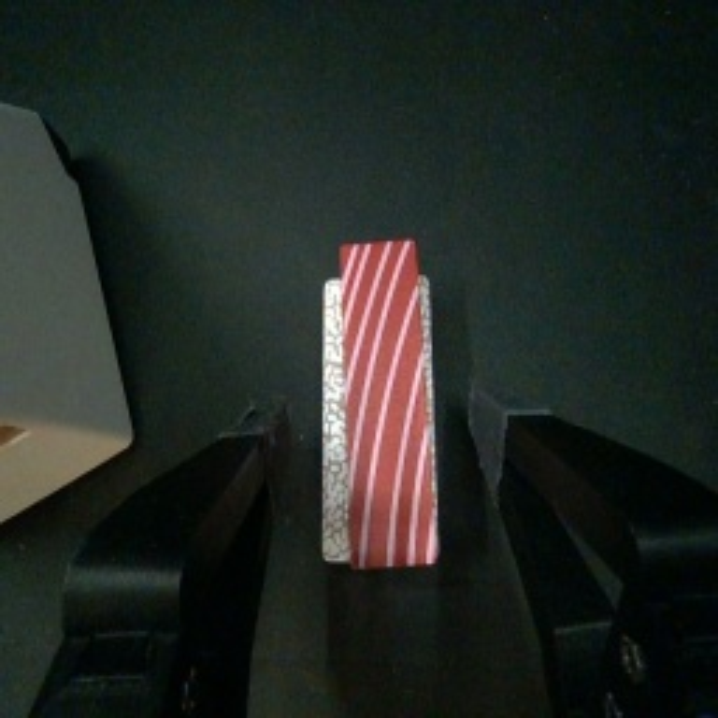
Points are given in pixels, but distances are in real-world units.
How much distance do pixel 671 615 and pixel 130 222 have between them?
193mm

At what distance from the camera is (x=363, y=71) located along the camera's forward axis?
0.587ft

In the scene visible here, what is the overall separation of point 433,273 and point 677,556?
4.14 inches

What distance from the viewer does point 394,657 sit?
0.14 m

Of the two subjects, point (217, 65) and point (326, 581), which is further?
point (217, 65)

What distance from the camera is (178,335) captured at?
0.17m

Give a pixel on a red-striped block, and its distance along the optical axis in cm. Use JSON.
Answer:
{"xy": [382, 396], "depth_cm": 12.1}

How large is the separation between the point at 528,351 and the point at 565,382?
14 millimetres

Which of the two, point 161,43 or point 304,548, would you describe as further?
point 161,43

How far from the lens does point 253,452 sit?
0.349ft

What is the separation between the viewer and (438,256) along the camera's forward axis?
6.39 inches

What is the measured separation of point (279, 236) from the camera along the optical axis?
17.0 centimetres

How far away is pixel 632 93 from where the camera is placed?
0.541ft

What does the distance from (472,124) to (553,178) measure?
1.35 inches

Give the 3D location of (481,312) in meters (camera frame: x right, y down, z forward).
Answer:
(0.043, -0.012, 0.157)

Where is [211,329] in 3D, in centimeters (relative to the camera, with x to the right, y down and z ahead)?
(-5.7, -0.8, 16.7)

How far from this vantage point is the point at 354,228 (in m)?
0.17
